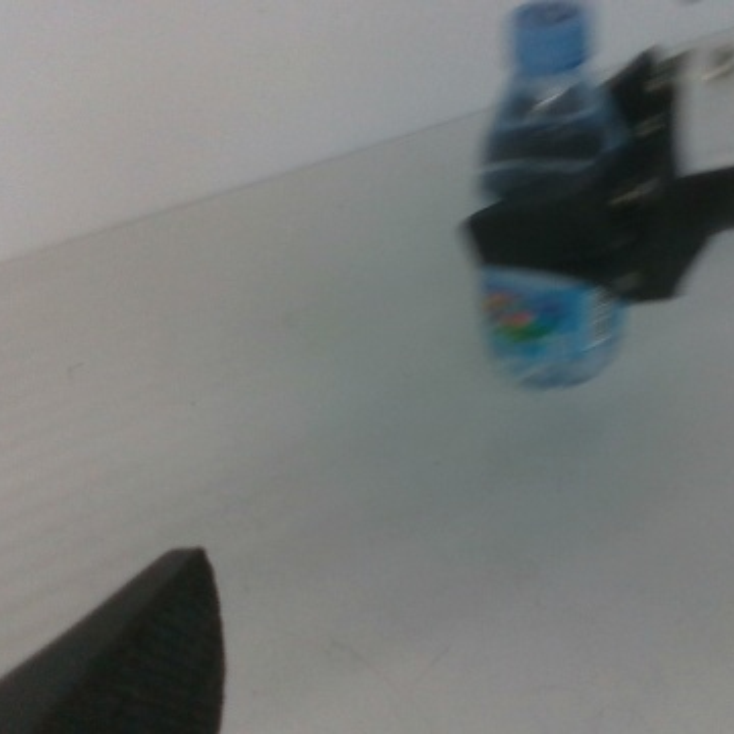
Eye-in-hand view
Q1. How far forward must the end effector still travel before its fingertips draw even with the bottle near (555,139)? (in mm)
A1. 237 mm

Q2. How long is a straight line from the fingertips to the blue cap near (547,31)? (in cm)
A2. 25.2 cm

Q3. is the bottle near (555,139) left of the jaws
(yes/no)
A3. no

